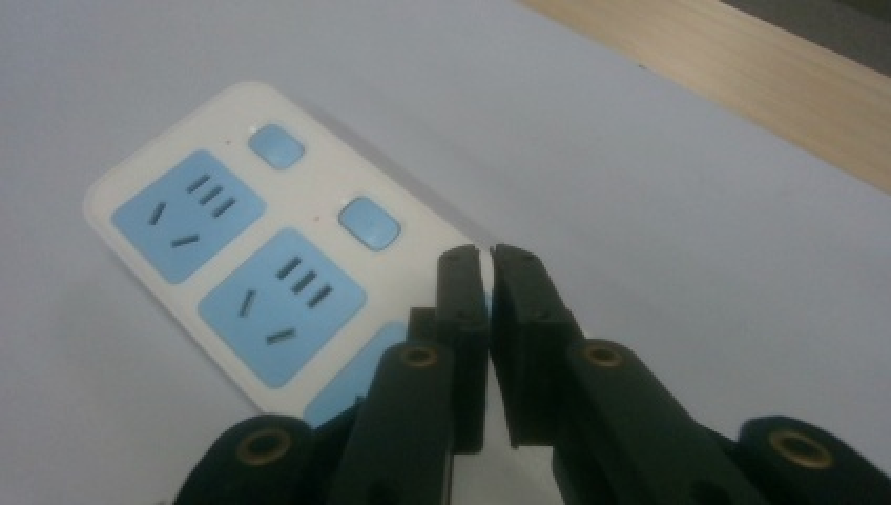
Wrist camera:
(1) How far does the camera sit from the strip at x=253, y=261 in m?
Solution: 0.127 meters.
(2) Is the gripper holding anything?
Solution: No, its fingers are nearly closed and nothing can be seen held between them.
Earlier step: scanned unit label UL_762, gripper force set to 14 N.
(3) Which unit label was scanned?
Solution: The scanned unit label was UL_762.
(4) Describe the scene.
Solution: A white power strip with blue socket panels and blue buttons lies on a pale grey-white surface. A dark gripper reaches in from the bottom and covers part of it. A light wood-coloured strip runs across the top right corner.
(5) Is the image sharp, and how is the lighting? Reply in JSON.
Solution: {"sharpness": "slightly blurry", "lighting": "dim"}
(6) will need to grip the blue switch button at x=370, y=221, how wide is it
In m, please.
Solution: 0.011 meters.
